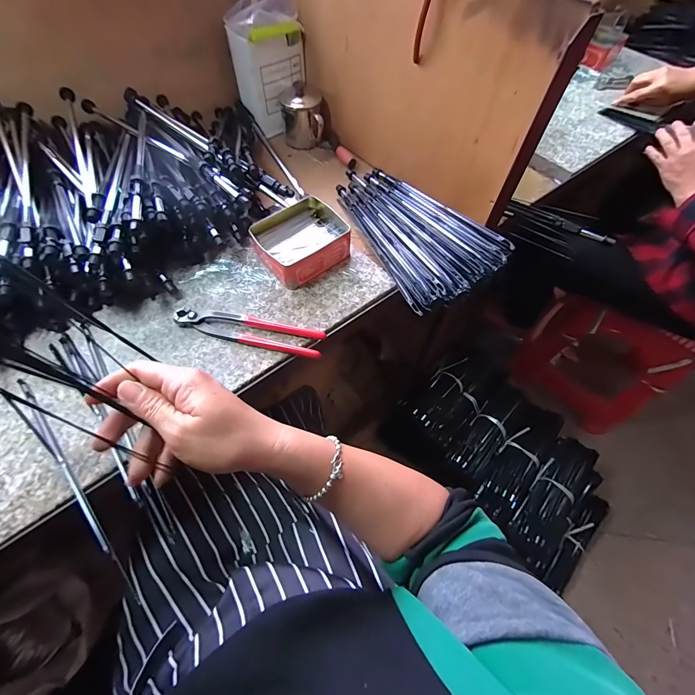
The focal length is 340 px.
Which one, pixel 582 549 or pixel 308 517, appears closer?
pixel 308 517

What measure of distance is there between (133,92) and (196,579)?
30.04 inches

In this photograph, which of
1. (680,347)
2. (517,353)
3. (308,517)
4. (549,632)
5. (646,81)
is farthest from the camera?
(517,353)

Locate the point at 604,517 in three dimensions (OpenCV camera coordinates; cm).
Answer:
(77.0, 51.1, 102.3)

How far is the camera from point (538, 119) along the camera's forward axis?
1.299 ft

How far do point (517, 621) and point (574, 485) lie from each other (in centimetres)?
90.3

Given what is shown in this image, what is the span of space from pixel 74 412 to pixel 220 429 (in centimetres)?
29.4

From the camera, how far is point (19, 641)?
0.626 meters

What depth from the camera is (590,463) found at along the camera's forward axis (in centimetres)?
94.6

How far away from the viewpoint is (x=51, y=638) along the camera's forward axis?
65.9cm

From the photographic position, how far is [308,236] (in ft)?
1.675

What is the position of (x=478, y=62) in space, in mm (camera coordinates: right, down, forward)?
(165, -359, 429)

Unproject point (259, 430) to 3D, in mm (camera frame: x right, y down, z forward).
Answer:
(-65, 61, 250)

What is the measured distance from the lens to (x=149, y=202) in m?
0.455

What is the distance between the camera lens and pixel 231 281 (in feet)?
1.655

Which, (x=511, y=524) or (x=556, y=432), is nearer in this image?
(x=511, y=524)

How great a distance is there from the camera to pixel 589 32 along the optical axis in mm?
336

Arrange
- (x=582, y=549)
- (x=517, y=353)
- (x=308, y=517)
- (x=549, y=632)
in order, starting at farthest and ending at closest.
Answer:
1. (x=517, y=353)
2. (x=582, y=549)
3. (x=308, y=517)
4. (x=549, y=632)

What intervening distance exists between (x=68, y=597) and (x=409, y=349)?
97.5cm

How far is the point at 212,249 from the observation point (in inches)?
20.76

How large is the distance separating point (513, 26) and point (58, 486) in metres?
0.704

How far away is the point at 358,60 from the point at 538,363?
38.31 inches

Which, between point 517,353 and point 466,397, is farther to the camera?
point 517,353
